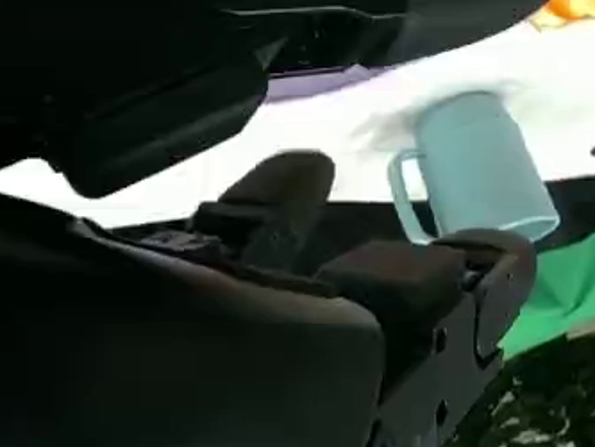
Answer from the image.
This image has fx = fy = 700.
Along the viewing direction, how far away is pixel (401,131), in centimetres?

I'd say 48.2 centimetres.

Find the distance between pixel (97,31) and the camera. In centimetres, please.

Approximately 7.2 centimetres.

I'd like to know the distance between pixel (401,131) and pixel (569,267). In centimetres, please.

It's about 62.5 centimetres.

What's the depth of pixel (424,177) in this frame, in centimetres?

About 46.6 centimetres.

